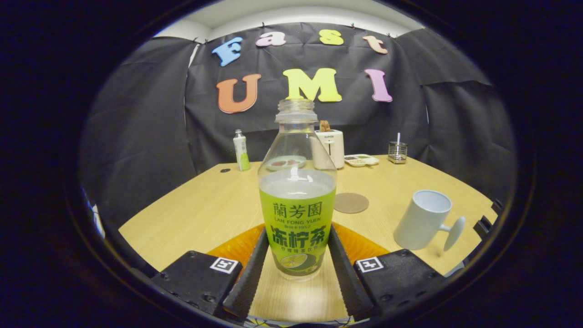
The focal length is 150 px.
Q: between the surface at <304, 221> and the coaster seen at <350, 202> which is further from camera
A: The coaster seen at <350, 202>.
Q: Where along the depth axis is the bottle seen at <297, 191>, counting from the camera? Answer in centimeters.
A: 8.7 cm.
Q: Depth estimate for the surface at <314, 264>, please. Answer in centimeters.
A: 10.9 cm.
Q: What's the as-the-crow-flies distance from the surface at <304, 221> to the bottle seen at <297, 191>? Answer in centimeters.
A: 2.5 cm.
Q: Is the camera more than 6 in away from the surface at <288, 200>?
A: No.
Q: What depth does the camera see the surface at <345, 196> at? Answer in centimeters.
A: 34.5 cm.
